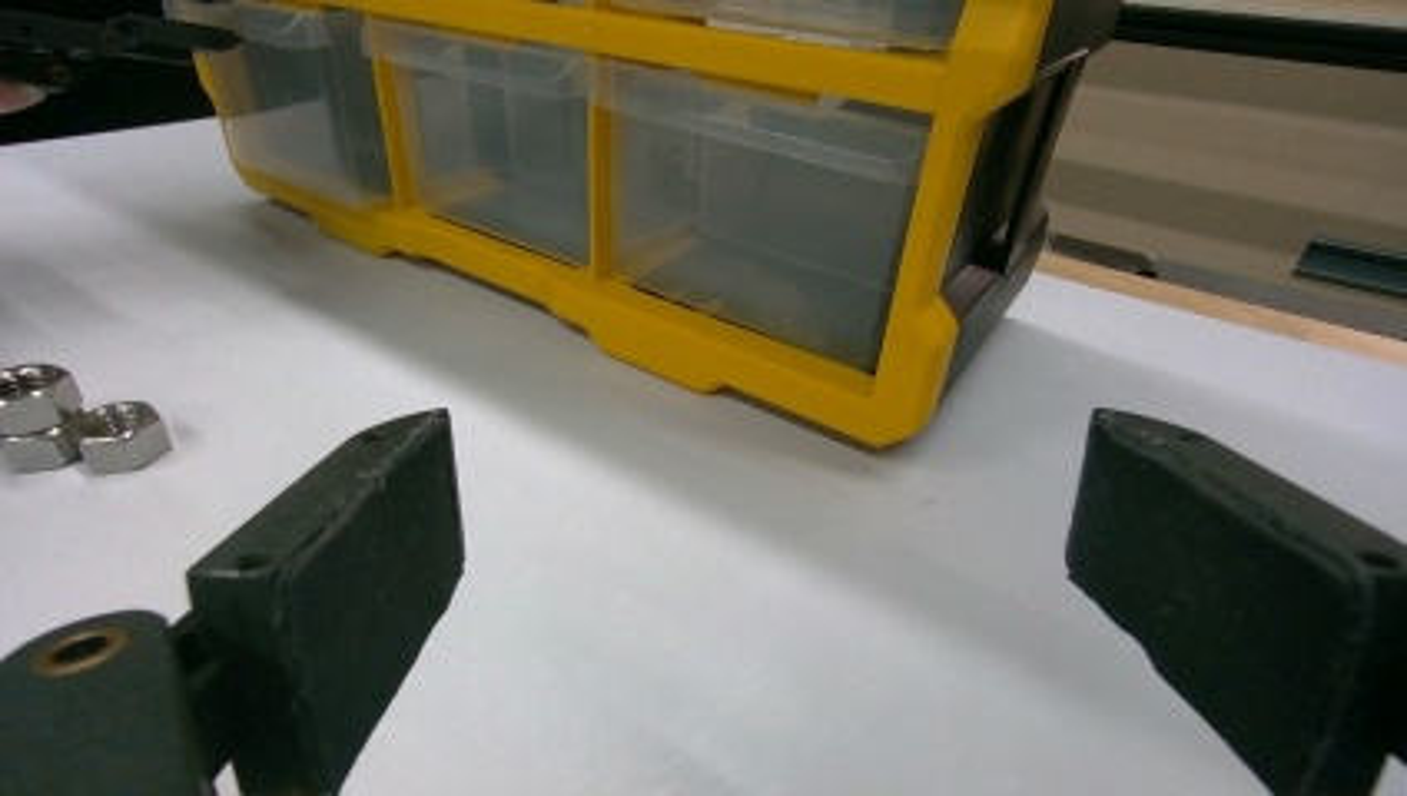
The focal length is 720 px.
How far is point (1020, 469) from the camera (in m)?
0.240
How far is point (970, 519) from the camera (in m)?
0.218
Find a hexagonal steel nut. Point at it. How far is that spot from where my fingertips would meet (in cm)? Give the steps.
Where the fingertips would meet: pixel (758, 452), depth: about 11.2 cm
Hexagonal steel nut: pixel (41, 399), depth: about 20.4 cm
Ahead = object depth - fingertip depth = 20.4 - 11.2 = 9.2 cm
Right of the fingertips: about -19.7 cm
Down from the fingertips: about -0.8 cm
Straight-line distance = sqrt(ahead^2 + right^2 + down^2) = sqrt(9.2^2 + (-19.7)^2 + (-0.8)^2) = 21.8 cm
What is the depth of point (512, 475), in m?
0.222
